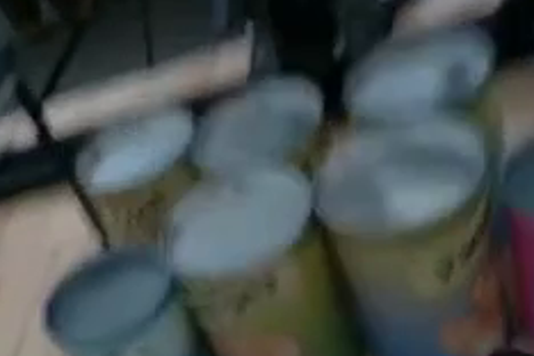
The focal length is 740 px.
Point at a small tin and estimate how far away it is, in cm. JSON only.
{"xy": [247, 254], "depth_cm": 29.2}
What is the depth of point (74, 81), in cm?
326.7
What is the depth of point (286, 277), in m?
0.293
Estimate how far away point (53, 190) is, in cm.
70.4
